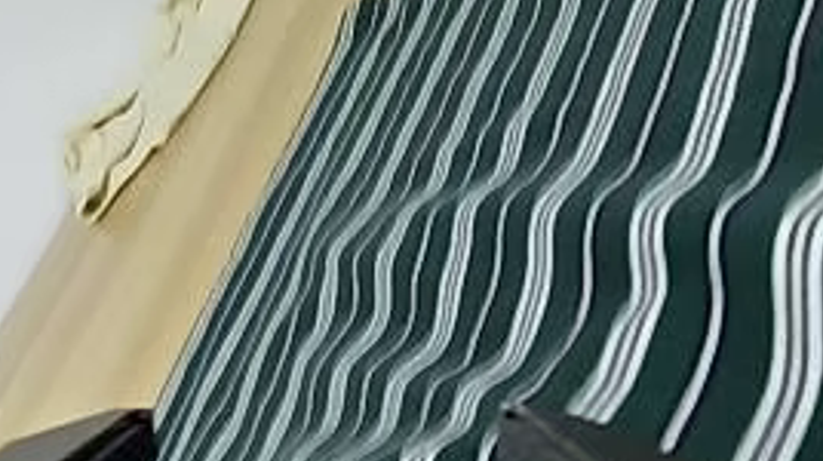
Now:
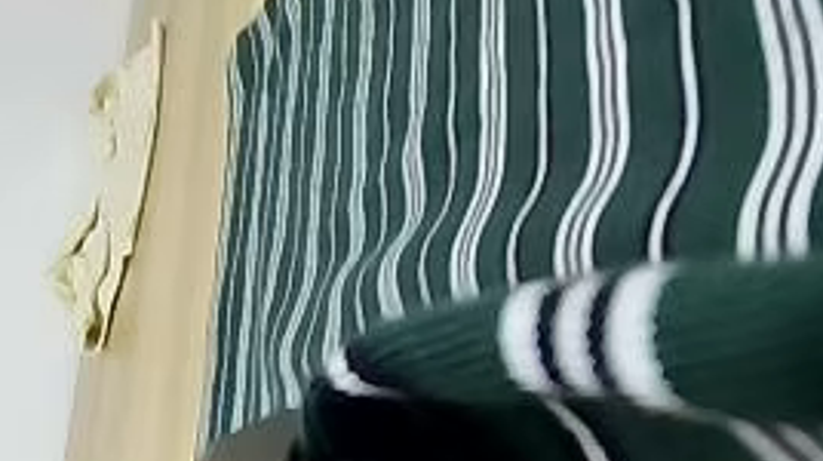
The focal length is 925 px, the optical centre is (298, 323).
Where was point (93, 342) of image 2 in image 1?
[89, 211]
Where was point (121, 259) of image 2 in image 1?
[148, 148]
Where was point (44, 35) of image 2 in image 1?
out of view
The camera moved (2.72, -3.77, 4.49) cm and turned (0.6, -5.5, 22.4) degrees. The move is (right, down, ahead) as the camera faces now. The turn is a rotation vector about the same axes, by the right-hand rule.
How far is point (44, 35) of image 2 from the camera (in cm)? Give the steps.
In image 1: out of view, so can't triangulate
Depth ~ 78.7 cm
